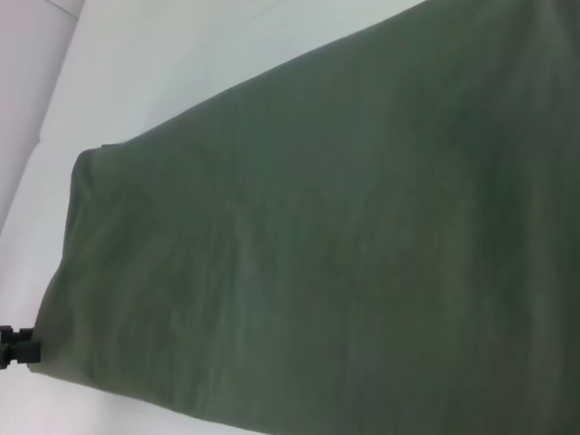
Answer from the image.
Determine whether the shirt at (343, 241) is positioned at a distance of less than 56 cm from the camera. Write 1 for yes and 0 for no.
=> 1
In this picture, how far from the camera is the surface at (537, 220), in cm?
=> Looks like 24.5 cm.
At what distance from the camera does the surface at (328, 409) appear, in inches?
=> 11.5 in from the camera.
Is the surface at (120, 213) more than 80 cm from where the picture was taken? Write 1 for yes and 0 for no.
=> 0
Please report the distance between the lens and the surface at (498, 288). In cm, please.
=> 24.6 cm, roughly.
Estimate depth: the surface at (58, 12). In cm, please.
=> About 95.3 cm from the camera.
